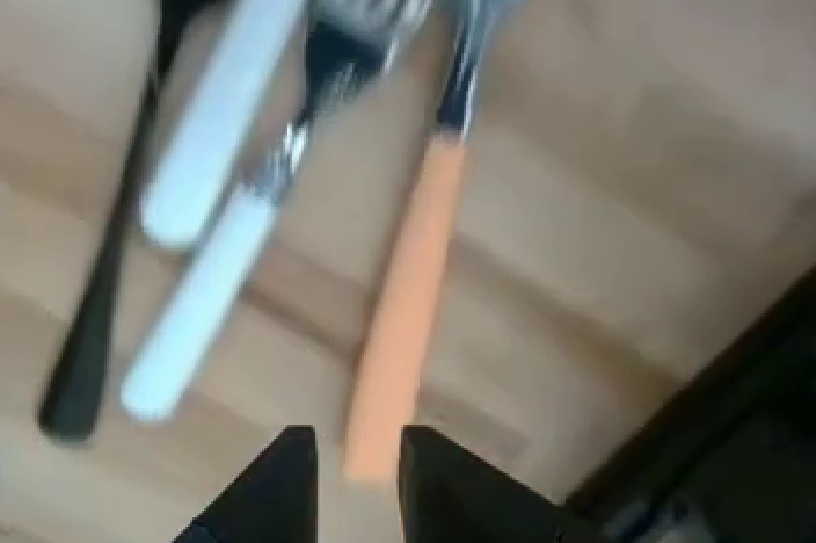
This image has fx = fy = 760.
Query: If you stood in front of the camera facing into its lens, which hand would be on the side of the dark metal handle located at (77, 384): left or right?
Result: right
Query: If a cursor moved straight across the picture from left to right, would it pass the pale orange-pink handle located at (385, 391) before the dark metal handle located at (77, 384)?
Result: no
